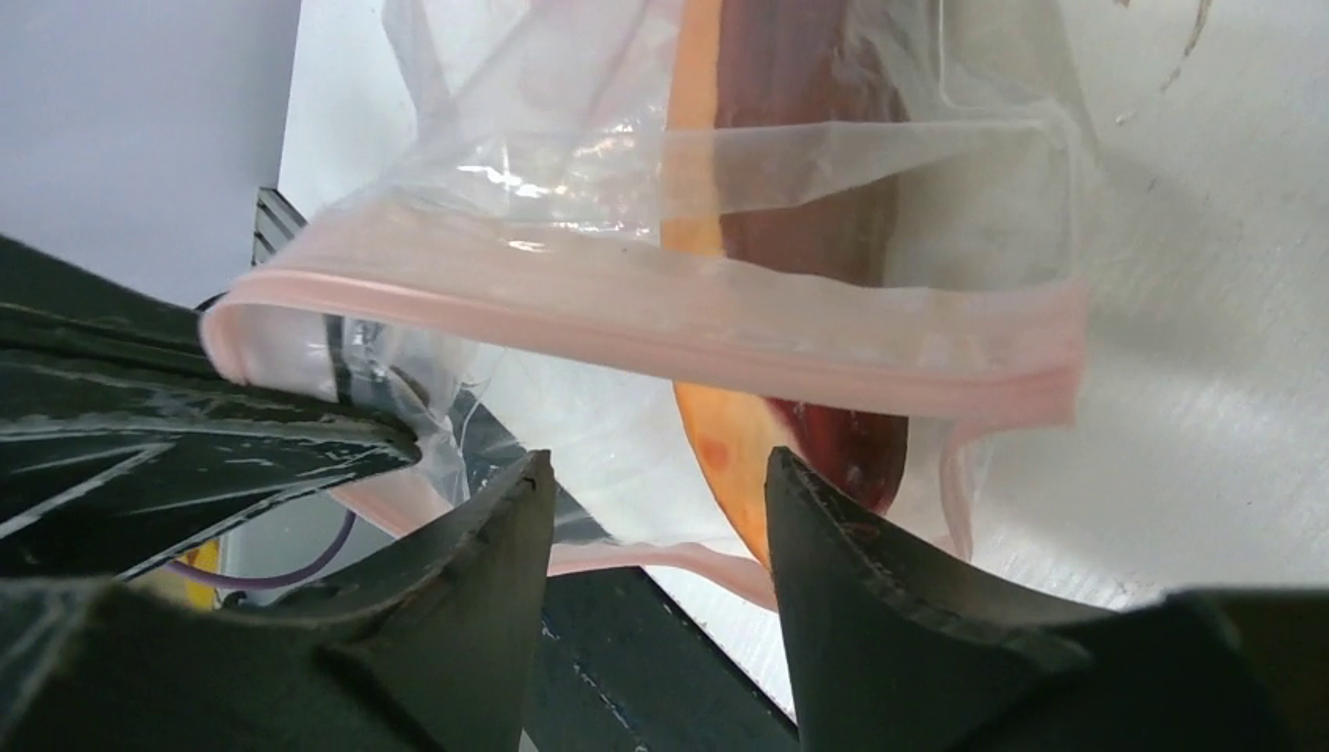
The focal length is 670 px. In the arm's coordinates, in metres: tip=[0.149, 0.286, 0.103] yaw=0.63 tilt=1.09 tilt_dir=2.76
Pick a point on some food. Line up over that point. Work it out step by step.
Food: pixel (778, 66)
Spot straight below the gripper: (727, 444)
Offset right in the picture ~ -0.010 m (as if seen from straight overhead; perspective puts the point's pixel right of the landing spot)
Offset up in the picture ~ 0.106 m
Picture right, in the arm's axes = (cos(yaw), sin(yaw)) = (cos(0.63), sin(0.63)) = (0.808, 0.589)
Picture up, in the arm's axes = (-sin(yaw), cos(yaw)) = (-0.589, 0.808)
Move = offset right * picture right + offset up * picture up = -0.010 * (0.808, 0.589) + 0.106 * (-0.589, 0.808) = (-0.071, 0.080) m
Target = tip + move = (0.149, 0.286) + (-0.071, 0.080) = (0.078, 0.366) m
Length of the move = sqrt((-0.071)**2 + 0.080**2) = 0.107 m
Lined up already (within 0.02 m)? 0.107 >= 0.02, so no
